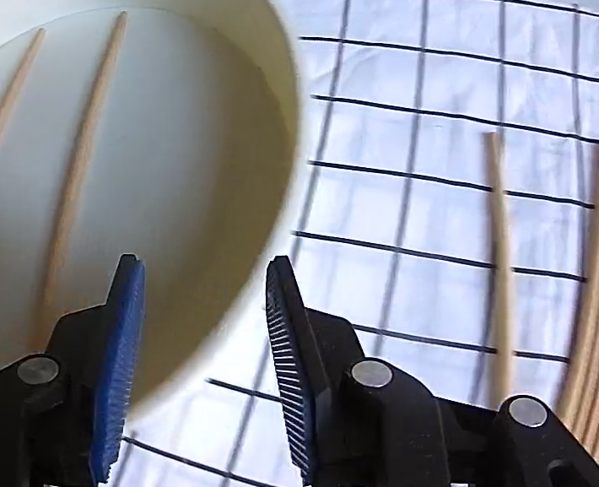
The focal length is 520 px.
**Question:** If I'm looking through this camera, how far away is the point at (374,98)? Report lengths in centimeters.
**Answer:** about 26.7 centimetres

**Question:** How much distance lies between the point at (337,3) and the point at (251,434), point to point? Report lengths in centimeters.
**Answer:** about 23.5 centimetres

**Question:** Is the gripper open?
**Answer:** Yes, the gripper's jaws are apart.

**Question:** What distance is the checked cloth at (455,53) from the camera at? Report lengths in centimeters.
**Answer:** about 26.7 centimetres

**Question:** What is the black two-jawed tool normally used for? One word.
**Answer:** Gripping

**Question:** Camera-to-point at (251,434) range? Report lengths in centimeters.
**Answer:** about 21.4 centimetres

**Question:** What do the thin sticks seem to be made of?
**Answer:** They seem to be made of wood.

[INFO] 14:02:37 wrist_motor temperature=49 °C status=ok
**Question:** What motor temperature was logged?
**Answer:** 49 °C

